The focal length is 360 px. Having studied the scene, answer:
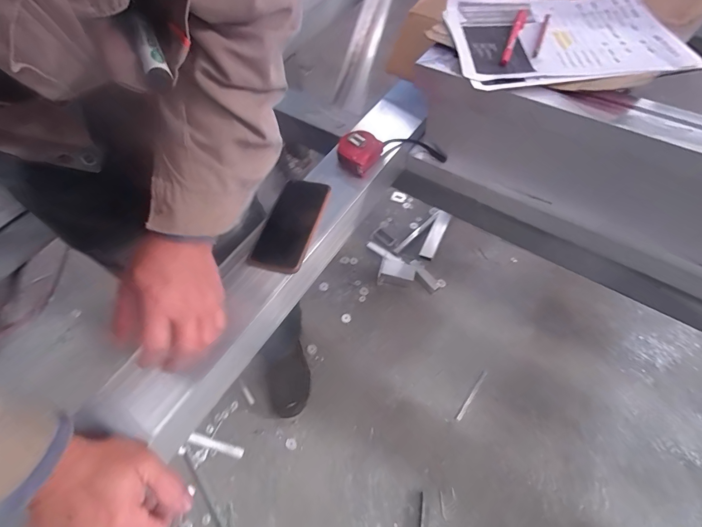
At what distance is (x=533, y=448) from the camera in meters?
0.873

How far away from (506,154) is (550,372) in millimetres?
679

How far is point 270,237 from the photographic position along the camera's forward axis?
0.665 metres

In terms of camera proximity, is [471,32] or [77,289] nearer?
[471,32]

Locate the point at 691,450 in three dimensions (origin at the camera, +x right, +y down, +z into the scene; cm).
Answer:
(83.5, 45.6, 87.7)

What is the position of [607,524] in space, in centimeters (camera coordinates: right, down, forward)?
(56.5, 57.3, 79.5)

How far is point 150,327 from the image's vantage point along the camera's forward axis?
13.84 inches

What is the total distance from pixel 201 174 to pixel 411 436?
813 millimetres

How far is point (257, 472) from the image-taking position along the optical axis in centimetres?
87.9

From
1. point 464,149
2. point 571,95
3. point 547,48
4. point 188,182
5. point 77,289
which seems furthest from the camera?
point 77,289

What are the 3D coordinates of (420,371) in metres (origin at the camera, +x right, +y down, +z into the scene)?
(0.193, 0.297, 0.994)

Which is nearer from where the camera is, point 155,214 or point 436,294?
point 155,214

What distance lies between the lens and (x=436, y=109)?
56.8 cm

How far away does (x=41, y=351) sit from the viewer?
1.058m

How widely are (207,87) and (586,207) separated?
547 mm

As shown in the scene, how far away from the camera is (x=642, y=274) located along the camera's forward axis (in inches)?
22.12

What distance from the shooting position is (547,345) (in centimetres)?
99.4

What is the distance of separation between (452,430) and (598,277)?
0.515 metres

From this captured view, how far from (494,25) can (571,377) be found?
33.96 inches

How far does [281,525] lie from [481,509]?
449 mm

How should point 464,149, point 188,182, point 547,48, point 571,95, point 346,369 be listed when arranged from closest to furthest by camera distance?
1. point 188,182
2. point 571,95
3. point 547,48
4. point 464,149
5. point 346,369

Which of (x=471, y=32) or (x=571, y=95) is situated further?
(x=471, y=32)

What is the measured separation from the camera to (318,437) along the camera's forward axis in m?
0.914
